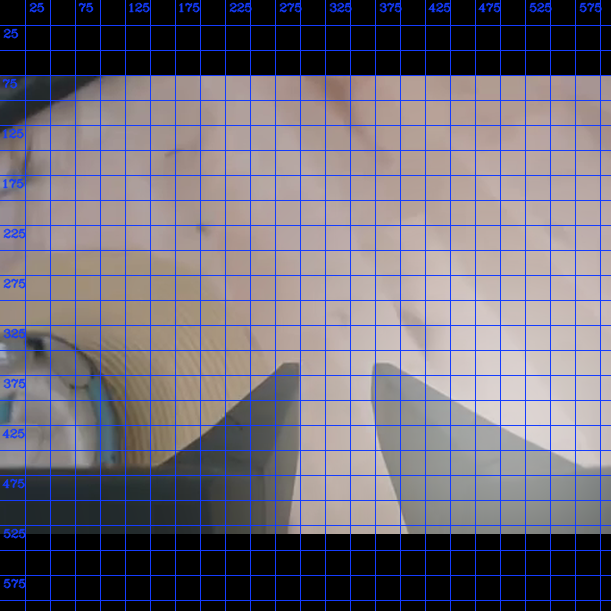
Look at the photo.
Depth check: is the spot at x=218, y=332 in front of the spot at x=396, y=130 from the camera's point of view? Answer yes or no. Yes
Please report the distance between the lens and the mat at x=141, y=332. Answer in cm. 27.9 cm
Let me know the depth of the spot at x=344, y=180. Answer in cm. 29.5 cm
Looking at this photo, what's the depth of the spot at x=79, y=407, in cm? 25.1 cm
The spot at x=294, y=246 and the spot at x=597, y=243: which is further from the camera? The spot at x=294, y=246
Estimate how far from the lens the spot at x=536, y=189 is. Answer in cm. 25.3 cm
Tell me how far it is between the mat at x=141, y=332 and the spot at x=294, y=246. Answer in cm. 11.8 cm
